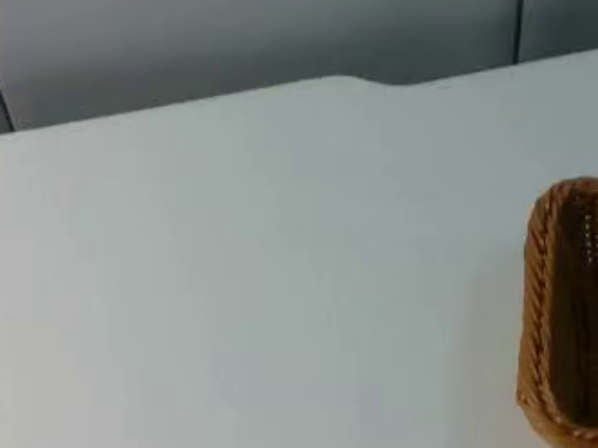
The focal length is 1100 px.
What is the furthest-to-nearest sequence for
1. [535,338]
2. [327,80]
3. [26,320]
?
1. [327,80]
2. [26,320]
3. [535,338]

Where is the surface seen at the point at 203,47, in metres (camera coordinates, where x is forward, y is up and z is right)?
(0.859, 0.134, -0.073)

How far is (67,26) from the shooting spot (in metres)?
0.83

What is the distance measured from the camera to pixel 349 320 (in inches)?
25.62

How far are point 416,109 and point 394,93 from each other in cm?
2.6

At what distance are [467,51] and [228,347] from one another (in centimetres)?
37.8

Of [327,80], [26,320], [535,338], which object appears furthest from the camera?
[327,80]

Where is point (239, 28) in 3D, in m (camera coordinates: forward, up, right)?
(0.853, 0.148, -0.045)

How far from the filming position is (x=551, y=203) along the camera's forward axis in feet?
2.01

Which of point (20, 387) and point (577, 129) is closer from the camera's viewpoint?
point (20, 387)

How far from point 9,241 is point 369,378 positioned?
26.6 centimetres

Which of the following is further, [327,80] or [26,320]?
[327,80]

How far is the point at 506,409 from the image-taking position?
1.945 feet

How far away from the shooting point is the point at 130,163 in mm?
780

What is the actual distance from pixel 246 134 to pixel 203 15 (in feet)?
0.36

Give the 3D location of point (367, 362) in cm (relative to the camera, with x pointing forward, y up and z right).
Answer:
(62.6, -7.9, 3.9)

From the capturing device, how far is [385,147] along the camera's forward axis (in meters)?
0.77

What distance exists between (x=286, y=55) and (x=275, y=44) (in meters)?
0.01

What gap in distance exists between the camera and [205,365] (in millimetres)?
636

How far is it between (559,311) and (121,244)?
0.29 metres

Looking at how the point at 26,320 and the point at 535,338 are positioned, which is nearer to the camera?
the point at 535,338

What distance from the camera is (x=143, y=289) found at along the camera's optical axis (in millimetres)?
685

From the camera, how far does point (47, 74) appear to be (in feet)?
2.79
